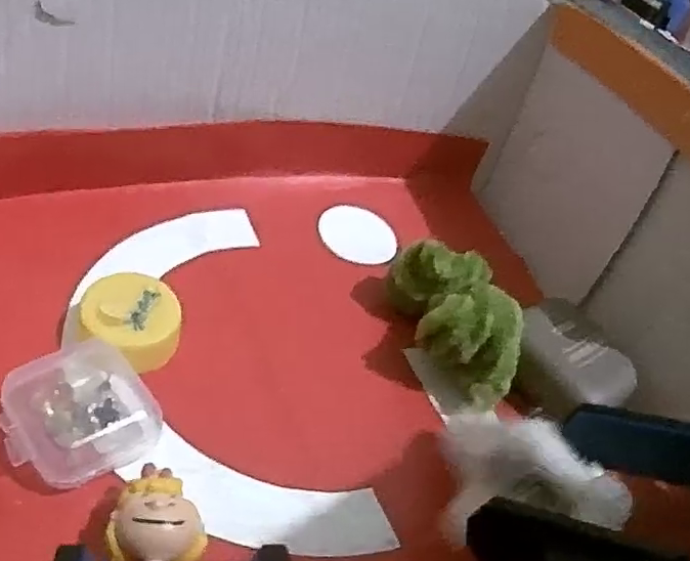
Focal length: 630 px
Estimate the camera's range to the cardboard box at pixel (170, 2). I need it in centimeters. 19.3 cm
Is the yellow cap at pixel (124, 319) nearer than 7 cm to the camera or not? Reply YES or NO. NO
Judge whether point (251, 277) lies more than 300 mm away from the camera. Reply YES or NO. NO
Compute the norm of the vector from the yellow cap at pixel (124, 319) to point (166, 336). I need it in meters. 0.012 m
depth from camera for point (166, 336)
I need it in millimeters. 166 mm
